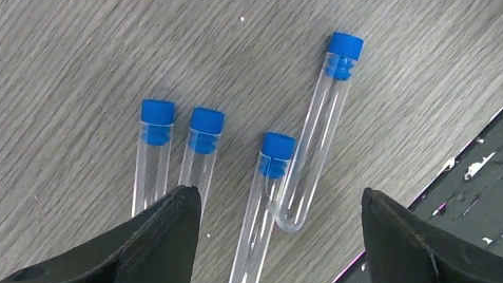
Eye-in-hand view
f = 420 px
After rotating the image 180 degrees, is the bottle located at (301, 183) on the right or left of the tube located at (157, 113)? left
Suppose the frame were flipped horizontally; would the tube then be rightward of the bottle located at (301, 183)? yes
If the robot collected items in top-down order as shown in the photo, which of the bottle located at (301, 183) or the tube would be collected later? the bottle
Which direction, left or right, would you tug the blue cap located at (347, 45) to get it nearer the middle of the image? left
